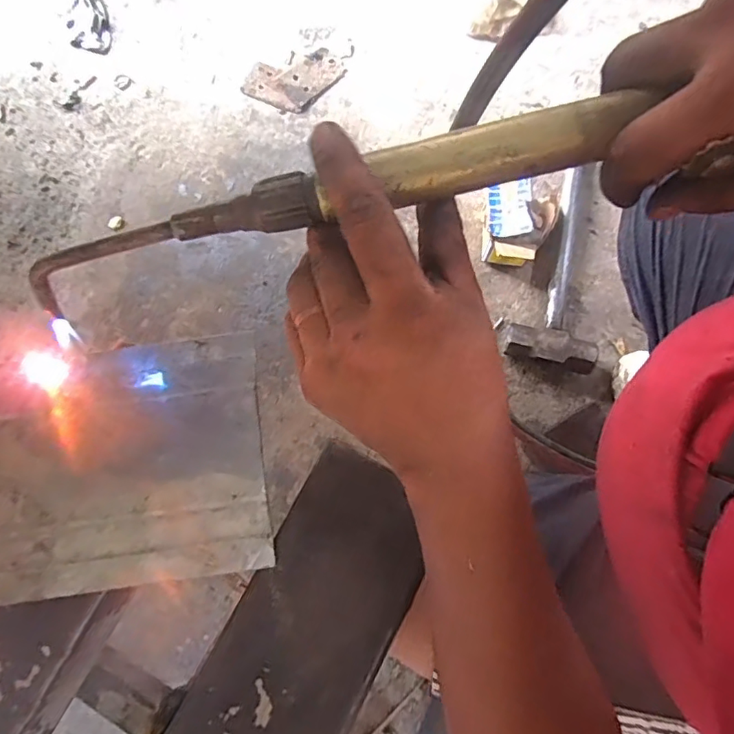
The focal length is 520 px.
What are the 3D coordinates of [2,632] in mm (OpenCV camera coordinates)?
(-233, 169, 348)

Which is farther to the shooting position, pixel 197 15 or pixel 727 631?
pixel 197 15

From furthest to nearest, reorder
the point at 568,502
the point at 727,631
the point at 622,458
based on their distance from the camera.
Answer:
1. the point at 568,502
2. the point at 622,458
3. the point at 727,631

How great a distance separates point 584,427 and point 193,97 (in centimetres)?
92.6

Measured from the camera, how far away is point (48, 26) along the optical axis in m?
1.037

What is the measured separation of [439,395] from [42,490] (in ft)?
0.959

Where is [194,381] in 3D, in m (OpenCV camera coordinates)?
(-0.123, 0.010, 0.375)

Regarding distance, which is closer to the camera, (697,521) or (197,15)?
(697,521)

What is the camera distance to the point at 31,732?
34.6cm

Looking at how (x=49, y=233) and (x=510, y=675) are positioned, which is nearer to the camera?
(x=510, y=675)

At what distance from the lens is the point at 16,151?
3.257 ft

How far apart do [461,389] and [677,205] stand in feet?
0.423

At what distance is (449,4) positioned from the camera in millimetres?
981

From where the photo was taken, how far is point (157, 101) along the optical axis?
993 mm

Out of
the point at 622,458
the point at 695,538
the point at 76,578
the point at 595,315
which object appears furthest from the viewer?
the point at 595,315

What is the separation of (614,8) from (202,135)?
83.5 cm

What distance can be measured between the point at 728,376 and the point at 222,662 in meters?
0.368

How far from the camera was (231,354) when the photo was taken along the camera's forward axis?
37.8 cm

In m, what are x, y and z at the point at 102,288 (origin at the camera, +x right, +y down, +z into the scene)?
(-0.474, -0.143, 0.943)

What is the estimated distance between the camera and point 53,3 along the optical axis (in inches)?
41.05

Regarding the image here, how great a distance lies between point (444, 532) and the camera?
26.4 cm

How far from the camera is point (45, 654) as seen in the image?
34.1 cm

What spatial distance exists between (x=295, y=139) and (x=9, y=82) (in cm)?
58.7
